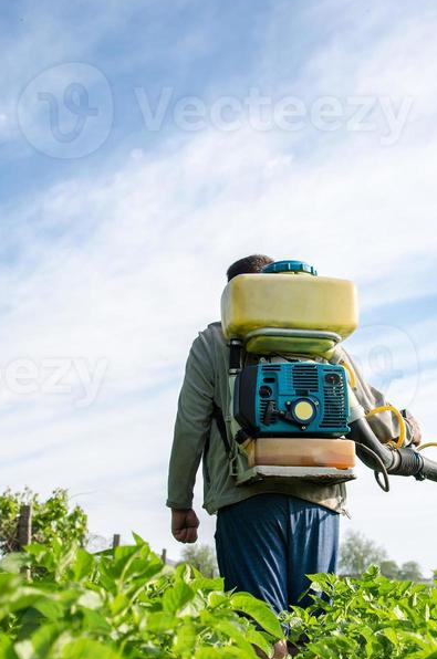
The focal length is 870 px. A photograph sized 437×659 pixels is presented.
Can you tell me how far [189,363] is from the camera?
420 cm

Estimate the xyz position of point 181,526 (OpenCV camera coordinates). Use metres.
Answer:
(-0.18, 0.99, 4.31)

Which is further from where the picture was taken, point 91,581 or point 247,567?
point 247,567

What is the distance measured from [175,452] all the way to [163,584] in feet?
6.97

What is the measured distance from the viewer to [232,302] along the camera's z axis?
372 centimetres

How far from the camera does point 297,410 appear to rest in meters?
3.61

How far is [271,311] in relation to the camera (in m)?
3.71

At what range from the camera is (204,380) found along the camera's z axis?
13.6ft

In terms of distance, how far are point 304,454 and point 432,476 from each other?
3.98 ft

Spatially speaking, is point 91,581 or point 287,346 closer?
point 91,581

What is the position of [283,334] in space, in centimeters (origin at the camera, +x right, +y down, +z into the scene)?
(28, 2, 373)

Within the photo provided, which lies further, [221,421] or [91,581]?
[221,421]

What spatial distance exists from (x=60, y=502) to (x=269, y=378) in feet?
43.4

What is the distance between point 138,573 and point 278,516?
95.3 inches

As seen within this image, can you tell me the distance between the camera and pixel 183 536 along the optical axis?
431cm

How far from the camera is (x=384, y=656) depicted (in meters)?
1.86

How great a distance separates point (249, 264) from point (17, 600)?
352 centimetres

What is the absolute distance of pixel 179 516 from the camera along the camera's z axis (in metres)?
4.29

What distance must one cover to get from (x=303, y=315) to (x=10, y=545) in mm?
12306

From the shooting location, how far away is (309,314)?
3.73 metres

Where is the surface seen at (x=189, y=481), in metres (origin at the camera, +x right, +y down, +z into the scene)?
(-0.14, 0.74, 4.22)
